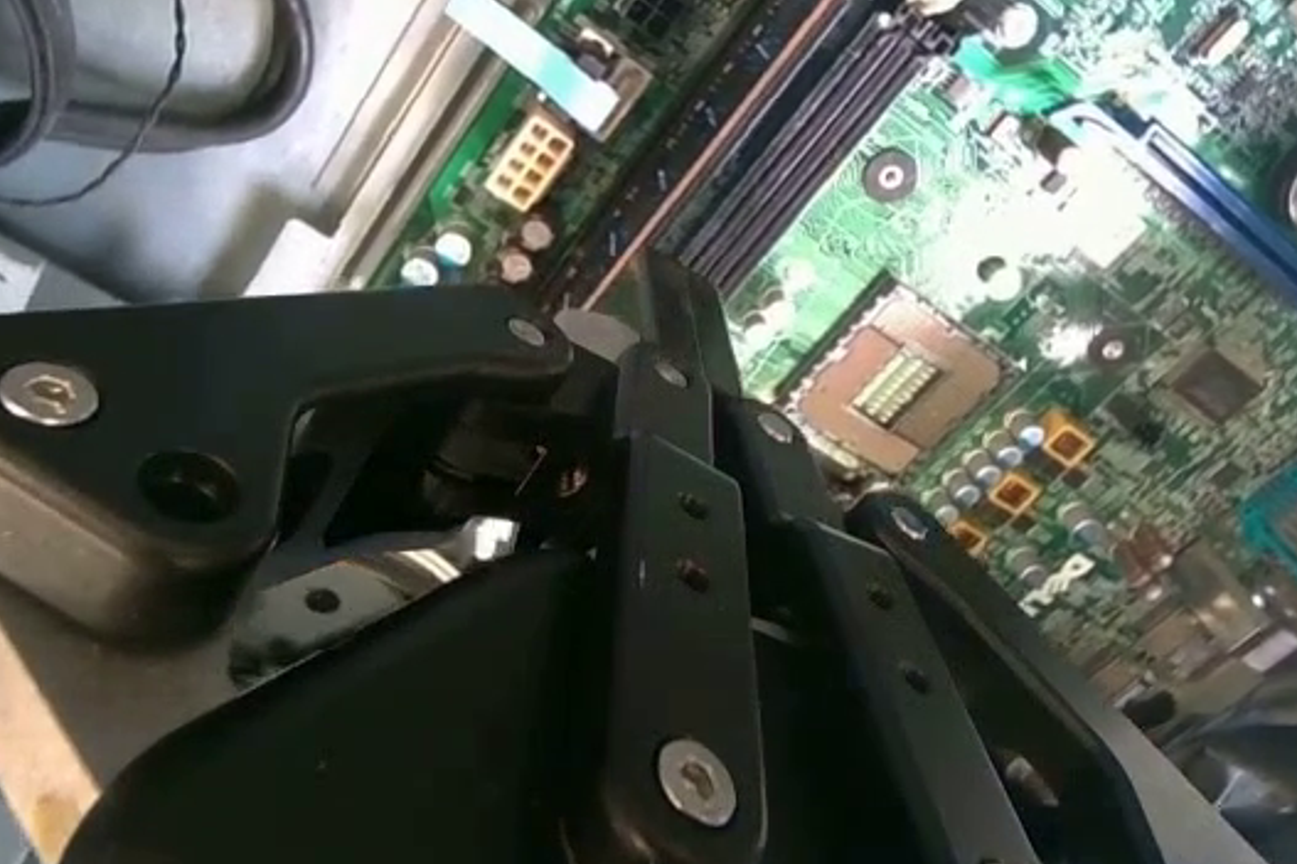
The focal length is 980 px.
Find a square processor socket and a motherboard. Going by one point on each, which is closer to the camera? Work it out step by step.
Square processor socket: pixel (901, 382), depth ≈ 23.7 cm
Motherboard: pixel (1005, 57), depth ≈ 20.1 cm
Depths: 20.1 < 23.7
Answer: motherboard
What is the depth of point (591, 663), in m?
0.07
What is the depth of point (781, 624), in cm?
9.3
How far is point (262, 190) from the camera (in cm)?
22.4
